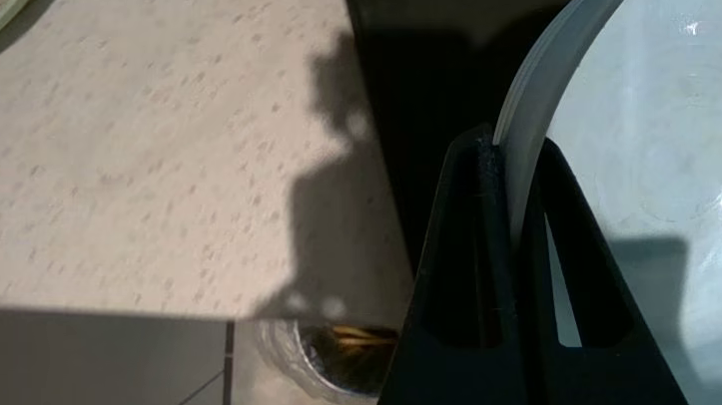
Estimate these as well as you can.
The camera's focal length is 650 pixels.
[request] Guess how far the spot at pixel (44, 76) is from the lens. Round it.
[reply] 31 centimetres
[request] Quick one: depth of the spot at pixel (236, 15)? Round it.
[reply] 31 centimetres
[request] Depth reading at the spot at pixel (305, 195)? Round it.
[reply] 30 centimetres
